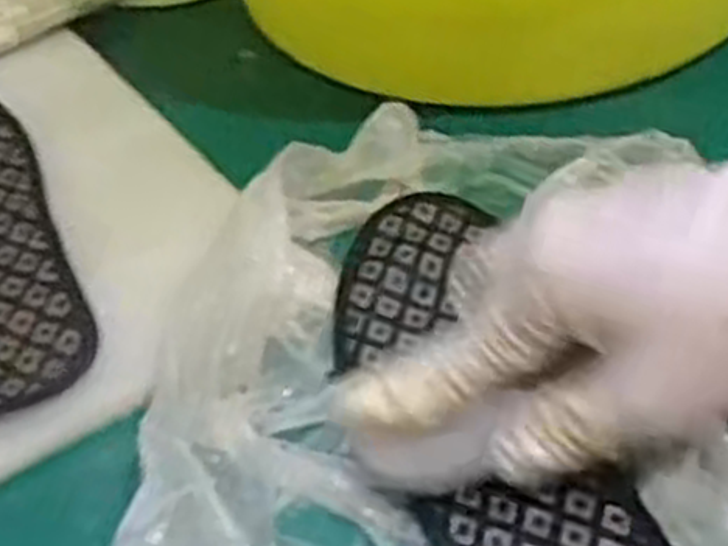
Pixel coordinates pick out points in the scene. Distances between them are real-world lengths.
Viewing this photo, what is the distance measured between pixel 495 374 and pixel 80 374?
16.9 centimetres

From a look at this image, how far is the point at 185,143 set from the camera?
568 mm

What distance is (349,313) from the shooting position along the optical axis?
0.48 meters

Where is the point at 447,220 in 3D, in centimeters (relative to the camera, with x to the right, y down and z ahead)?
(3.4, -2.2, 50.3)

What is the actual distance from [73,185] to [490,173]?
18.1cm

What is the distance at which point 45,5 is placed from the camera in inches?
25.16

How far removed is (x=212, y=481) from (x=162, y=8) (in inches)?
14.06

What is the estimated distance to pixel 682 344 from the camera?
0.35 m

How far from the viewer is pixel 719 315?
0.34m

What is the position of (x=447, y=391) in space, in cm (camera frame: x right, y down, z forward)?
(2.6, 3.7, 38.7)

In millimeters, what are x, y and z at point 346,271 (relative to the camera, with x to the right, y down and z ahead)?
(-7, -1, 498)

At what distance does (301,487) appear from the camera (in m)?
0.42

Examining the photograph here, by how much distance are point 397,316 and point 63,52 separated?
10.15 inches

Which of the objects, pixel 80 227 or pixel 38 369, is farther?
pixel 80 227

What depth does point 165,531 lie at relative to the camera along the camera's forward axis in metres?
0.39

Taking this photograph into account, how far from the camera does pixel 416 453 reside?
0.40 meters

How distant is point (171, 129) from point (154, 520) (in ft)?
0.77

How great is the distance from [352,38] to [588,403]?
25.9 cm

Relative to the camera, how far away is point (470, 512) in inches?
15.98
